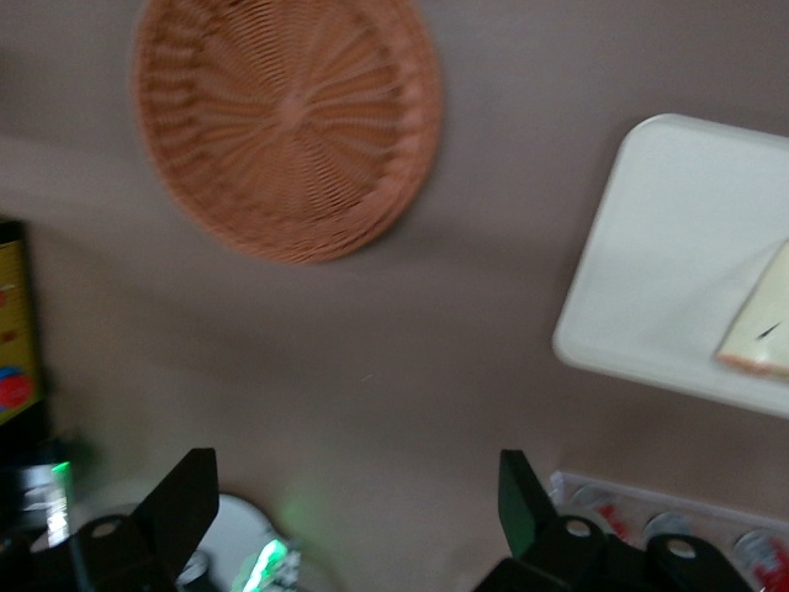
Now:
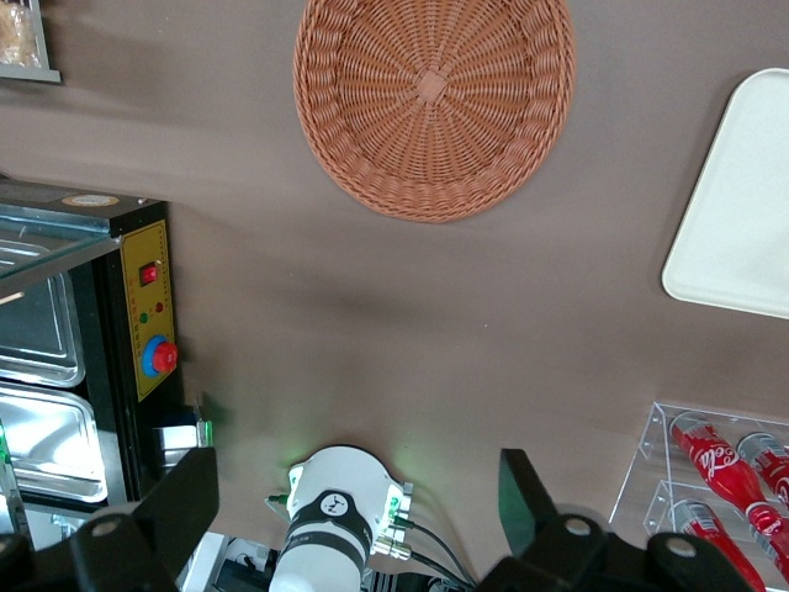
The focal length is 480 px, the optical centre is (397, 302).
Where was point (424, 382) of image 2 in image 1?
[305, 433]
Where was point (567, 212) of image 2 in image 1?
[450, 259]
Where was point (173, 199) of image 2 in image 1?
[31, 218]
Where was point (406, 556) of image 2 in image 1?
out of view
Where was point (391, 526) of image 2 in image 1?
[276, 585]
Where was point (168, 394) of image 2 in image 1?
[29, 428]
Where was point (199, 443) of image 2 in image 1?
[54, 487]
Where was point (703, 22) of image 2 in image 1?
[588, 59]
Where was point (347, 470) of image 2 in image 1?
[216, 525]
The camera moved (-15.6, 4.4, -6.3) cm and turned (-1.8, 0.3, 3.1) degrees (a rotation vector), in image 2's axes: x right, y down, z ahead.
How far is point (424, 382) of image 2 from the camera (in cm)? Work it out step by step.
In image 1: (305, 433)
Lens distortion: small
Without the rotation = (305, 433) rotated by (1.8, -0.3, -3.1) degrees = (310, 422)
Shift in x = 310 - 424 = -114 px
Pixels from centre = 310 - 397 = -87 px
Depth = (focal length × move right - pixels from centre × move ahead) / shift = (480 × (-15.6) - (-87) × (-6.3)) / (-114) = (-7488 - 548.1) / (-114) = -8036.1 / (-114) = 70.5 cm
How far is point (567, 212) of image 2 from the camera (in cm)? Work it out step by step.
In image 1: (450, 259)
Lens distortion: small
Without the rotation = (450, 259) rotated by (1.8, -0.3, -3.1) degrees = (445, 241)
Shift in x = 445 - 567 = -122 px
Pixels from centre = 445 - 397 = 48 px
Depth = (focal length × move right - pixels from centre × move ahead) / shift = (480 × (-15.6) - 48 × (-6.3)) / (-122) = (-7488 - (-302.4)) / (-122) = -7185.6 / (-122) = 58.9 cm
